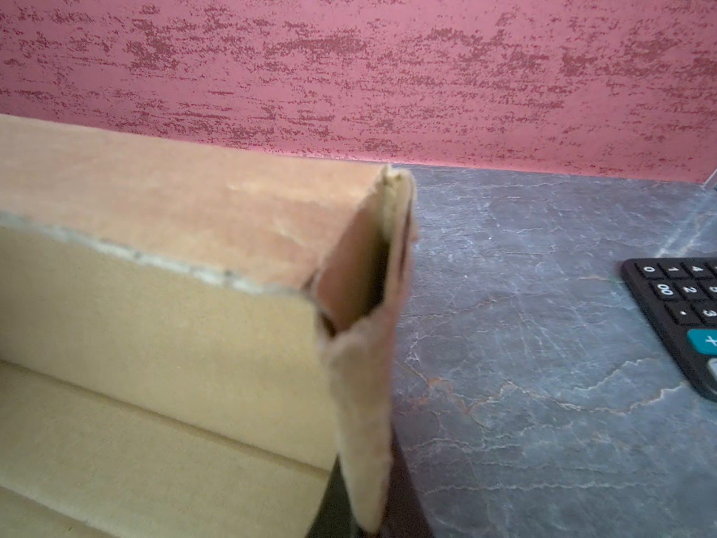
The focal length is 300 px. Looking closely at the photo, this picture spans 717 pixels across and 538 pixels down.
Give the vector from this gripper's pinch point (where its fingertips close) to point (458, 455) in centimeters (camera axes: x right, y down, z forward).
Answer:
(5.6, 5.1, 7.8)

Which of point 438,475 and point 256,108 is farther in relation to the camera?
point 256,108

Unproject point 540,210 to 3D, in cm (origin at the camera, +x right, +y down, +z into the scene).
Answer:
(20.6, -6.2, 33.5)

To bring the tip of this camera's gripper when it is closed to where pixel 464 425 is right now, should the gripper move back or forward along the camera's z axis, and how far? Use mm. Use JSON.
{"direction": "forward", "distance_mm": 89}

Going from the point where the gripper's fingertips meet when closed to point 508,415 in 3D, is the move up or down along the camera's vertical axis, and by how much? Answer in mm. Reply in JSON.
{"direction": "down", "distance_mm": 37}

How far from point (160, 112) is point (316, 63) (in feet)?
0.829

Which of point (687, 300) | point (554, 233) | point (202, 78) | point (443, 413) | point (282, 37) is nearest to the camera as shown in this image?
point (443, 413)

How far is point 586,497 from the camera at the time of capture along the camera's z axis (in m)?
0.160

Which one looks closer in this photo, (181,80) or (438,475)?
(438,475)

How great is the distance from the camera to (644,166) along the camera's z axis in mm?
402

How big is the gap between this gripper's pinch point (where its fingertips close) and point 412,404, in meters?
0.108

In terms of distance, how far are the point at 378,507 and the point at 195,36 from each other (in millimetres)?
490

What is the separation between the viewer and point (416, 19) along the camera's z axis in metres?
0.329

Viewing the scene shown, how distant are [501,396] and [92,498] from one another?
0.238 meters

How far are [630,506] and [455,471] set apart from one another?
0.089m

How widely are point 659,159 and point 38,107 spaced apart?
2.986ft

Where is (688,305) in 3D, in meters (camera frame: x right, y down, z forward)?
(0.248, 0.025, 0.223)

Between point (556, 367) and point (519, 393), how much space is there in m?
0.037

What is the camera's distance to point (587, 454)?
0.173 meters

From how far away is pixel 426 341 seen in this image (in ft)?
0.734

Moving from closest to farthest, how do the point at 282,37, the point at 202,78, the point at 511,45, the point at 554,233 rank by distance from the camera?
the point at 554,233 → the point at 511,45 → the point at 282,37 → the point at 202,78

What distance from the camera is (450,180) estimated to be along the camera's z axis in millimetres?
382

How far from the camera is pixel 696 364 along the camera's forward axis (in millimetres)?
196

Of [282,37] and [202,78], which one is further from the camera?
[202,78]

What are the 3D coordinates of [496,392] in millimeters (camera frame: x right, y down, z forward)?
(91, 76, 198)

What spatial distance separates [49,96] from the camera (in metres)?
0.456

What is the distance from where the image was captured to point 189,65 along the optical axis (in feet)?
1.302
